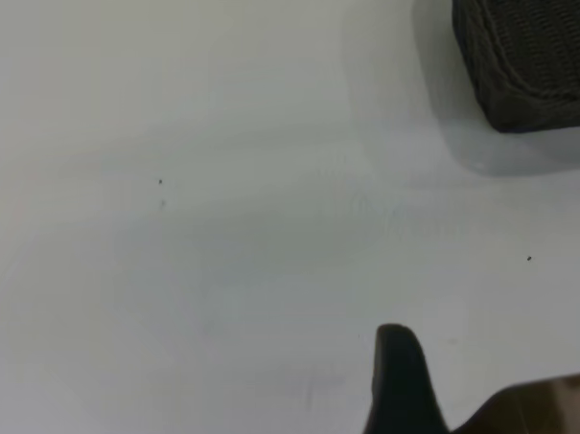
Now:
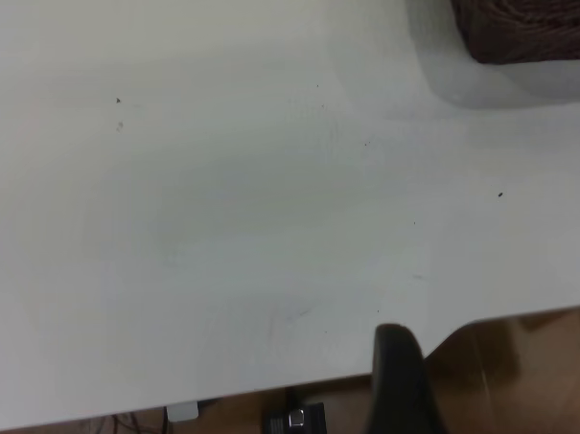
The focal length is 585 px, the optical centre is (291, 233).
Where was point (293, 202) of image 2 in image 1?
[324, 272]
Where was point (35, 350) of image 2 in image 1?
[81, 423]
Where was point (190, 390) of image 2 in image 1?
out of view
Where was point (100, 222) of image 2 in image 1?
[141, 296]
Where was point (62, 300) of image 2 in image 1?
[106, 373]
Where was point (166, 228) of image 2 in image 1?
[203, 300]
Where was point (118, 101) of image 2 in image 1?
[158, 181]
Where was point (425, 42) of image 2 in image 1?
[446, 114]
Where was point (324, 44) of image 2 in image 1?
[349, 120]
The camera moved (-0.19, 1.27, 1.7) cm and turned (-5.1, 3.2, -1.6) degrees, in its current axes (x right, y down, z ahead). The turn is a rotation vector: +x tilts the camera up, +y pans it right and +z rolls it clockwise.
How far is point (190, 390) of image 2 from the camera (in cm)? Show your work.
Same point in image 1: out of view, so can't triangulate
Depth ≈ 39.4 cm
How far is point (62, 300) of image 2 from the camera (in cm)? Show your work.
Same point in image 1: (106, 373)
Lens distortion: small
Corrected for the turn = (106, 373) rotated by (5.1, -3.2, 1.6) degrees = (70, 315)
Disparity in y = 315 − 300 = 15 px
Pixels from centre = 315 − 233 = 82 px
Depth = (focal length × move down − pixels from centre × move ahead) ÷ disparity = (585 × 1.27 − 82 × 1.7) ÷ 15 = (742.95 − 139.4) ÷ 15 = 603.55 ÷ 15 = 40.2 cm
